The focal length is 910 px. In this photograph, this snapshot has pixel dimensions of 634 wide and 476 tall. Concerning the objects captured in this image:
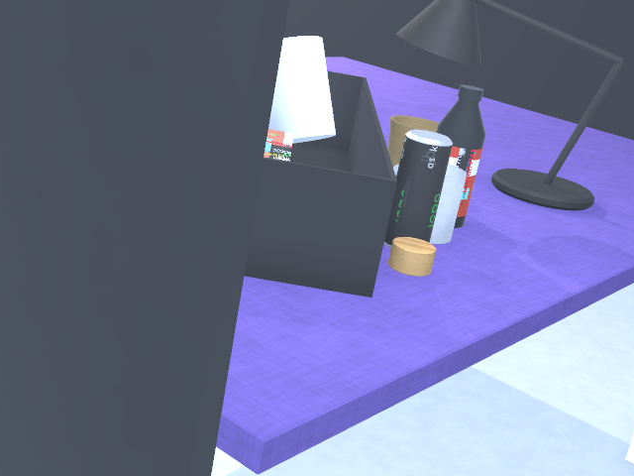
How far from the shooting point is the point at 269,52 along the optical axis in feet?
1.554

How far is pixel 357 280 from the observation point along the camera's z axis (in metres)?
0.889

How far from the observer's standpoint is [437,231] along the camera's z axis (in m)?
1.086

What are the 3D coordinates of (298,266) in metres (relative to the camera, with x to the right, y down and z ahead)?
(-0.018, 0.027, 0.885)

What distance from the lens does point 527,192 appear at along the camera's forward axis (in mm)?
1349

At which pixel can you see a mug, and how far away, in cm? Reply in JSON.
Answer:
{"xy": [302, 91], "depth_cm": 100.9}

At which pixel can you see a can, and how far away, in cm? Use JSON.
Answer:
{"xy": [418, 185], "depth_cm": 100.9}

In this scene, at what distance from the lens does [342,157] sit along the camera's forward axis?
1.404 m

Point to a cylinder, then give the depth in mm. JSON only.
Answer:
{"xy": [411, 256], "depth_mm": 966}

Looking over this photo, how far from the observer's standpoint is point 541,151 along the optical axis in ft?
5.708

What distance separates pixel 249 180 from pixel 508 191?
3.049 ft

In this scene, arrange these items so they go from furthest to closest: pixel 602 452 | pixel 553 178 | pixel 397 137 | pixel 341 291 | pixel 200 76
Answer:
1. pixel 602 452
2. pixel 553 178
3. pixel 397 137
4. pixel 341 291
5. pixel 200 76

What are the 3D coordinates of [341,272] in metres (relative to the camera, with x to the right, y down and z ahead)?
(0.024, 0.033, 0.887)

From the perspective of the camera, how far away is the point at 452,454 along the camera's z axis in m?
2.411

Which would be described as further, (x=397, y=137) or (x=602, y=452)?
(x=602, y=452)

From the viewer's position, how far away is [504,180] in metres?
1.381

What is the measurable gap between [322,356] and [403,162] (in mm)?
331

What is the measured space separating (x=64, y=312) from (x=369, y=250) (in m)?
0.353

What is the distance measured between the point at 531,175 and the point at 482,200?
6.74 inches

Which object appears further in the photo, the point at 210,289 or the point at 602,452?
the point at 602,452
